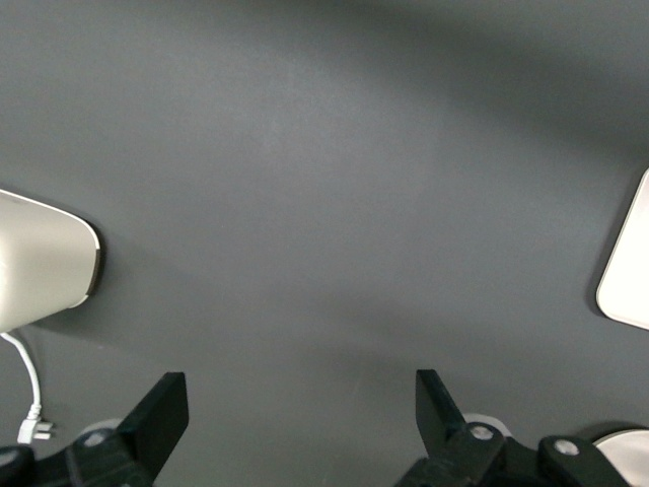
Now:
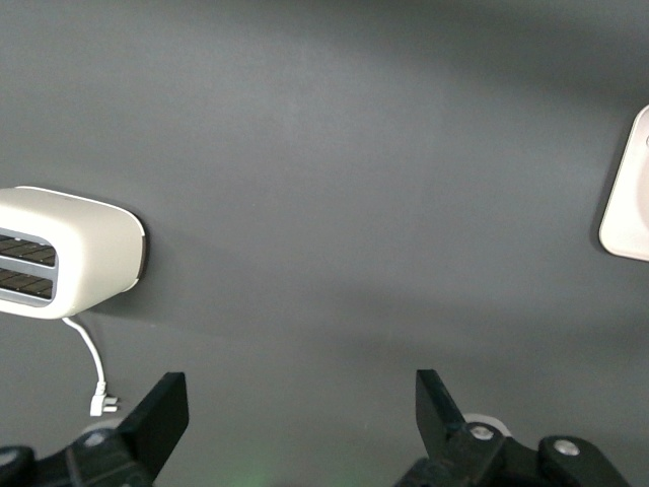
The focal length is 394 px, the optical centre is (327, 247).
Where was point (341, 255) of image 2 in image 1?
[313, 290]
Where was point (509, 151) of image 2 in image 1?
[505, 196]
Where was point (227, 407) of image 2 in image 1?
hidden
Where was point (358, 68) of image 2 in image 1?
[349, 91]
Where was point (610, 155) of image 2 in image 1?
[614, 211]
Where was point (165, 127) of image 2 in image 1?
[134, 133]
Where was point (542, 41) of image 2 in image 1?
[549, 81]
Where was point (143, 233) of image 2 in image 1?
[98, 246]
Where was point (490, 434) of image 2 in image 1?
on the gripper
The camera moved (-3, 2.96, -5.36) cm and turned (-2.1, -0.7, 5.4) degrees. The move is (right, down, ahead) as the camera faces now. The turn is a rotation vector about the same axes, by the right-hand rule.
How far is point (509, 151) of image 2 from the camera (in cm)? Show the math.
In image 1: (505, 196)
Lens distortion: small
Without the rotation = (505, 196) rotated by (2.1, 0.7, -5.4) degrees = (506, 164)
Shift in y = 164 - 151 = 13 px
Pixels from centre = 164 - 247 = -83 px
Depth = (focal length × move down - pixels from centre × move ahead) / shift = (394 × 2.96 - (-83) × (-5.36)) / 13 = (1166.24 - 444.88) / 13 = 721.36 / 13 = 55.5 cm
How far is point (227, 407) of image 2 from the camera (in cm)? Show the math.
In image 1: hidden, so can't triangulate
Depth by eye ≈ 66.4 cm
